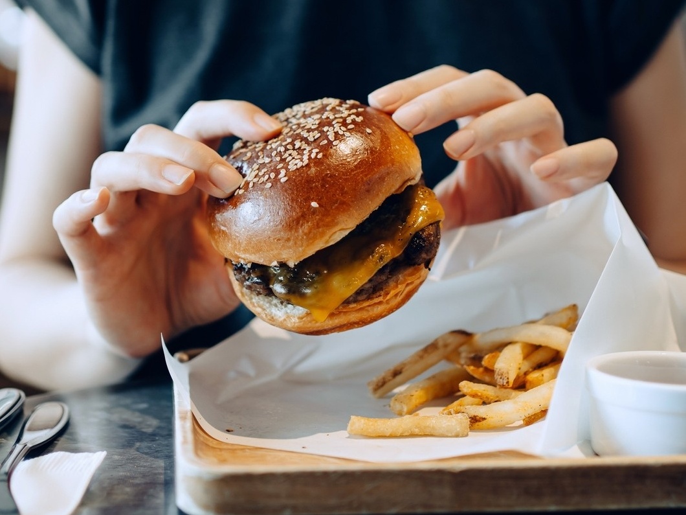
The burger at pixel (327,219) measures 11cm across.
The real-world length of the golden brown bun crust at pixel (310,181) comes to approximately 10cm.
The camera's distance to the burger at pixel (327,219) comes out to 43cm.
Seen from the camera, the bottom bun at pixel (341,313) lies at a depth of 45cm.
